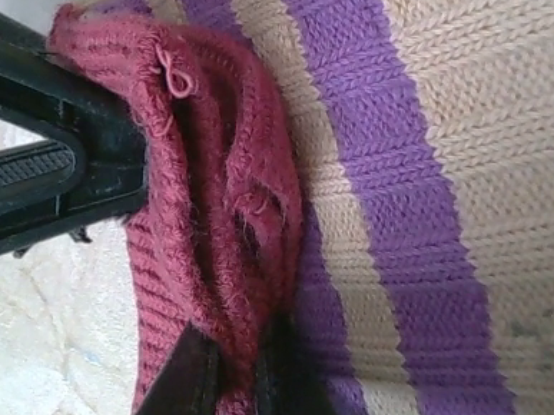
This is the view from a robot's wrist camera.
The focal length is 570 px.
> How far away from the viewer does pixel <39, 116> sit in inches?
3.4
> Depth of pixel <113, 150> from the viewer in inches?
3.7
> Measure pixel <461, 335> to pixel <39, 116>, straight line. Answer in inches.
2.8
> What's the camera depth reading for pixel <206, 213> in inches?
3.3
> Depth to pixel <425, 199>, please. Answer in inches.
3.1
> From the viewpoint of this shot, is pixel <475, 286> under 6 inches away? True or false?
True.
